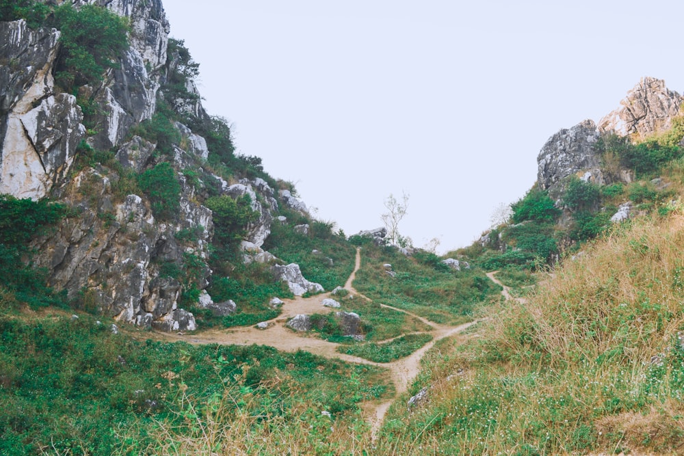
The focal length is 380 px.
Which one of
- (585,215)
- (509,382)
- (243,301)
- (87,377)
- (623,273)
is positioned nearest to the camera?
(509,382)

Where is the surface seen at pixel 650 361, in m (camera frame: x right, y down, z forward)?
(4.17, 1.81, 5.15)

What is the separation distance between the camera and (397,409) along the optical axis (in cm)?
829

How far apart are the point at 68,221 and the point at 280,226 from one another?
1859 cm

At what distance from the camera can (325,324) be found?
19.6m

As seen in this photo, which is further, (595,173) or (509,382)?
(595,173)

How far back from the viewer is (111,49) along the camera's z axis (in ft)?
72.1

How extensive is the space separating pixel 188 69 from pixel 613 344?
41.1 meters

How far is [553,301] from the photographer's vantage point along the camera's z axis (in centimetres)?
725

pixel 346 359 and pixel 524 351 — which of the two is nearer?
pixel 524 351

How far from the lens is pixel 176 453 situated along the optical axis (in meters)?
3.64

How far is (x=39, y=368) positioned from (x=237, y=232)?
59.1 ft

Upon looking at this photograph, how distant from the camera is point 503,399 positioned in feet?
17.9

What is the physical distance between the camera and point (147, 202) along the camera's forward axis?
20.3m

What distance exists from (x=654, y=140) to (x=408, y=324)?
3473cm

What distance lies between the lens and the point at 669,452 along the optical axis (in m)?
3.50

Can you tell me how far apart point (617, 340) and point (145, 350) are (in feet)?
45.1

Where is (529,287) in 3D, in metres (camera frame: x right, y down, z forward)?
(4.60, 1.46, 9.31)

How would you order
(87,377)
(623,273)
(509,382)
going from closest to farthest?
(509,382) < (623,273) < (87,377)

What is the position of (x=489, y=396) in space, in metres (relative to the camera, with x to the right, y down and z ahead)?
(2.23, 2.54, 5.75)

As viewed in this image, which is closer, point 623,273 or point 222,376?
point 623,273

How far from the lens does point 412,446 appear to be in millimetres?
4645

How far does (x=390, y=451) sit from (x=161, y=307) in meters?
16.6
